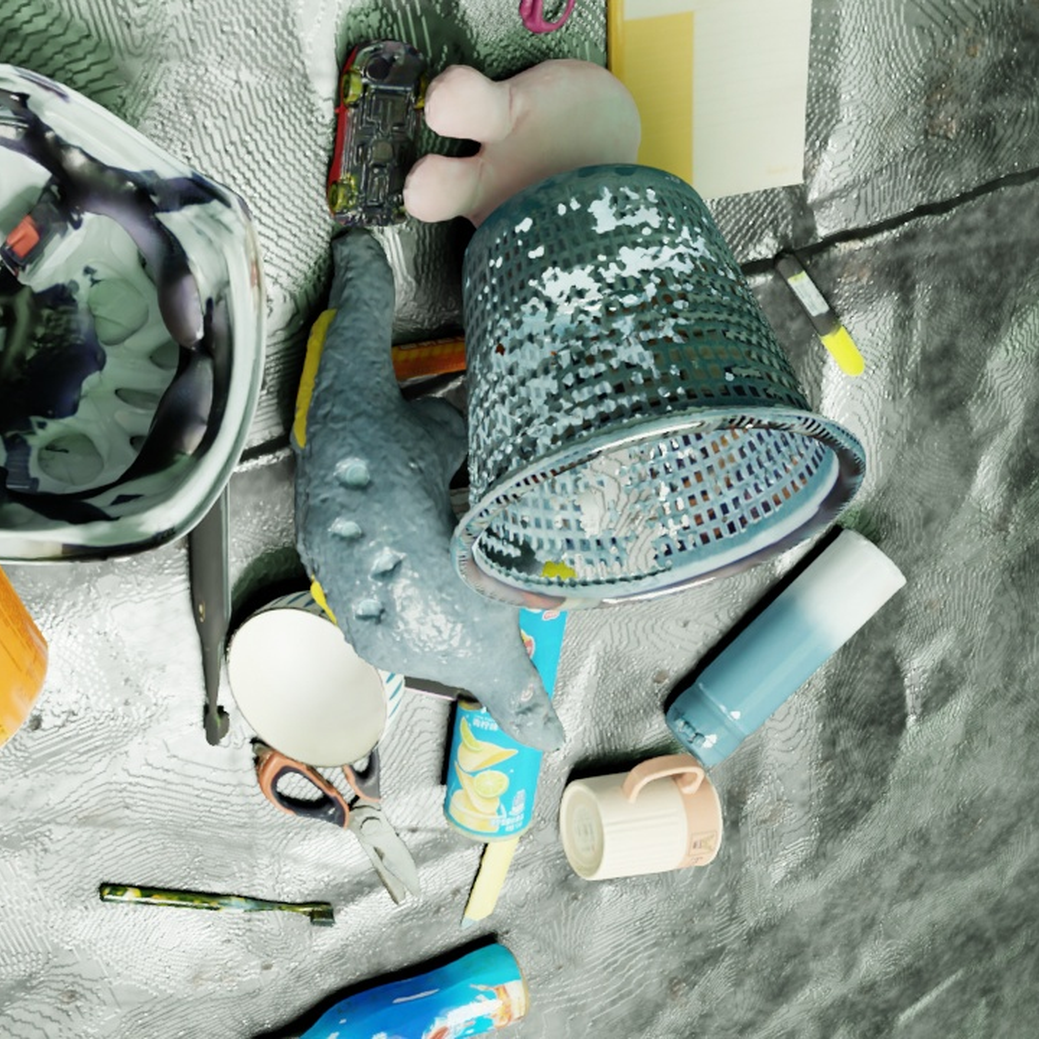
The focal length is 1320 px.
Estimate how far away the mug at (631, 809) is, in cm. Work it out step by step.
Edges: (559, 818), (722, 819)
True size across the line of sight ~ 13.0 cm
Size in the image = sqrt((722 - 559)**2 + (819 - 818)**2) = 163 px
Depth = focal length * true size / size in the image = 1320 * 13.0 / 163 = 105.3 cm
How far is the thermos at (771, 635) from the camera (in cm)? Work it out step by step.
Edges: (880, 549), (683, 746)
True size across the line of sight ~ 22.3 cm
Size in the image = sqrt((880 - 683)**2 + (746 - 549)**2) = 279 px
Depth = focal length * true size / size in the image = 1320 * 22.3 / 279 = 105.5 cm
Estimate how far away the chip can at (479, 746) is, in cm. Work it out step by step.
Edges: (523, 609), (484, 840)
True size across the line of sight ~ 16.9 cm
Size in the image = sqrt((523 - 484)**2 + (840 - 609)**2) = 234 px
Depth = focal length * true size / size in the image = 1320 * 16.9 / 234 = 95.3 cm
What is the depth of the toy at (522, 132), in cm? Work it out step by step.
Edges: (418, 160), (637, 160)
True size across the line of sight ~ 12.8 cm
Size in the image = 637 - 418 = 219 px
Depth = focal length * true size / size in the image = 1320 * 12.8 / 219 = 77.2 cm
